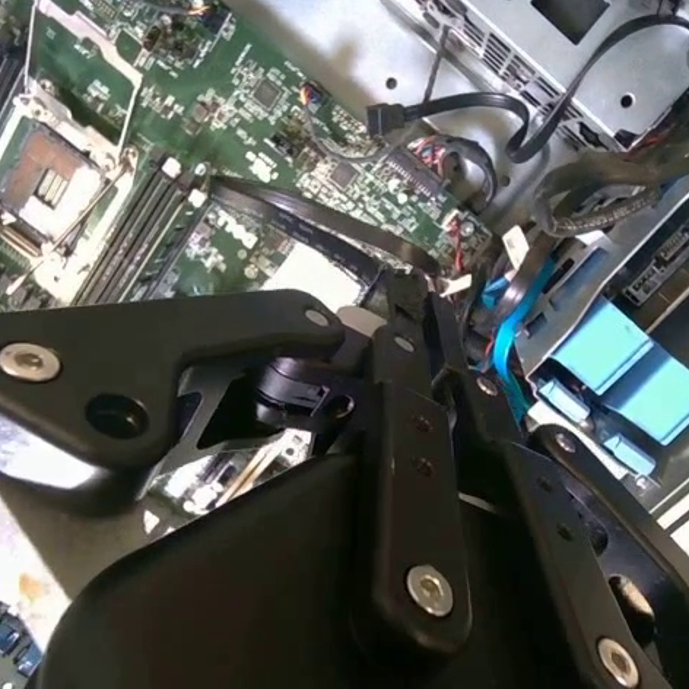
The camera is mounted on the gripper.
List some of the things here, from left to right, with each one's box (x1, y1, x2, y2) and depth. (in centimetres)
black memory slot: [74, 162, 184, 305], 32.4 cm
black memory slot: [139, 213, 203, 299], 33.5 cm
black cable: [302, 104, 407, 163], 31.1 cm
black cable: [429, 134, 498, 215], 30.1 cm
black cable: [458, 267, 489, 343], 26.4 cm
blue flat cable: [482, 276, 509, 309], 24.7 cm
blue flat cable: [493, 261, 555, 420], 24.3 cm
black cable: [493, 234, 558, 324], 22.1 cm

